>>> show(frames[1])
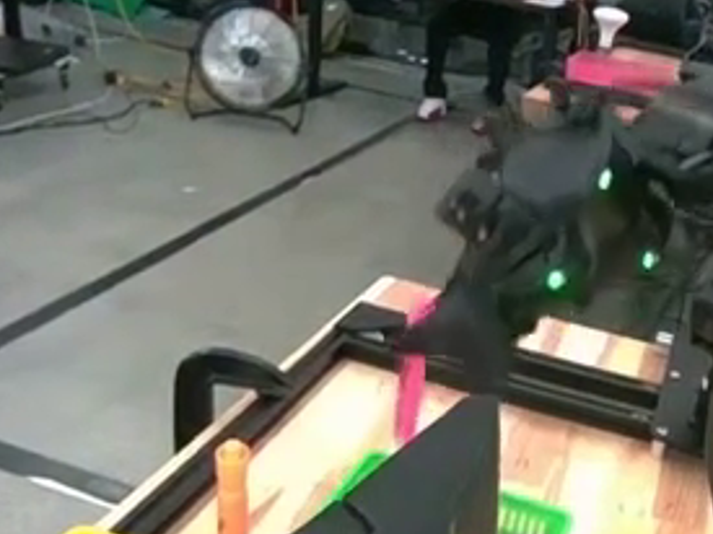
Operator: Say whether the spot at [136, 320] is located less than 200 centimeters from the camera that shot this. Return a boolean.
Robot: false
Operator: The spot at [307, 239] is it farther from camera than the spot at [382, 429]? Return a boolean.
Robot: true
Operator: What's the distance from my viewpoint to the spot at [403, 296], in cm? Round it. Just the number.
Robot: 93
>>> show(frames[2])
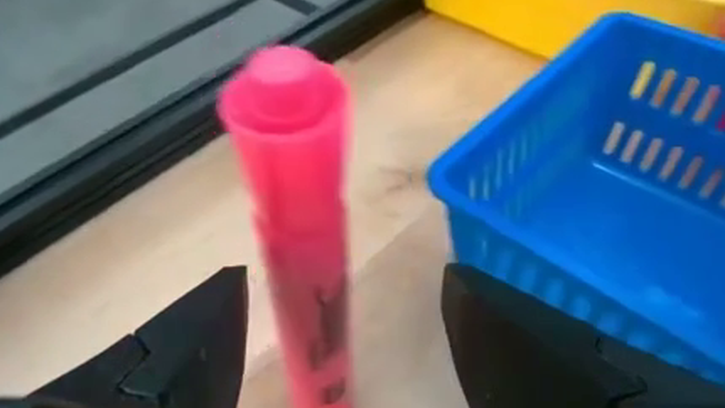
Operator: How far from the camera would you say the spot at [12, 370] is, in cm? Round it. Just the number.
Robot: 17
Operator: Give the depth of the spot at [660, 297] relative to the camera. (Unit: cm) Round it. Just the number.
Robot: 19
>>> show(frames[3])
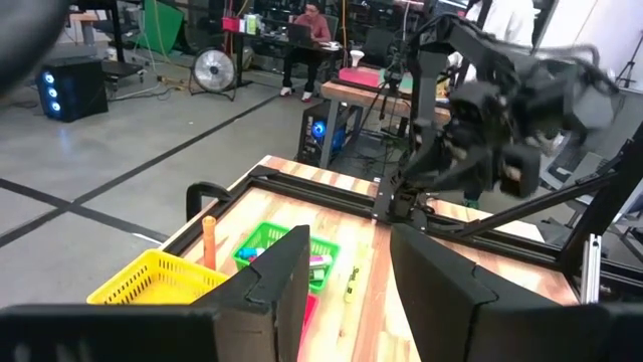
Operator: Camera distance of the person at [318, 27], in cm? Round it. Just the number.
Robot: 360
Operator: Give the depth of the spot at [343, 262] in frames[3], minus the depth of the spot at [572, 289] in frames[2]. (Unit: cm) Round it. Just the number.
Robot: 48
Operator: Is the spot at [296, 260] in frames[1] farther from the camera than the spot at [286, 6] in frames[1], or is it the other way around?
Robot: spot at [286, 6] in frames[1]
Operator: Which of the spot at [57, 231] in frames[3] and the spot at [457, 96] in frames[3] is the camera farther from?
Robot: spot at [57, 231] in frames[3]
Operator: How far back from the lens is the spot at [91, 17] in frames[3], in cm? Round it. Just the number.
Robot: 333
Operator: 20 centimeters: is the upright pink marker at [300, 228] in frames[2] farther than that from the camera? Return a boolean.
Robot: false
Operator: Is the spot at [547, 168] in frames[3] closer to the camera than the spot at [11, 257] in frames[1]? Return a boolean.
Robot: true
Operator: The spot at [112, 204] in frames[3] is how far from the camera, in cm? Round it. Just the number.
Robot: 200
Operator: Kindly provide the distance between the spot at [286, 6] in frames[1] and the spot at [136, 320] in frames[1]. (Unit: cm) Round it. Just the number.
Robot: 235
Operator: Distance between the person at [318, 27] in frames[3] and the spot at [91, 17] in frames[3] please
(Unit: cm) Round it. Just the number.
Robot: 237
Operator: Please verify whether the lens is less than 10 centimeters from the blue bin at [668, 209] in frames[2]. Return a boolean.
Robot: false
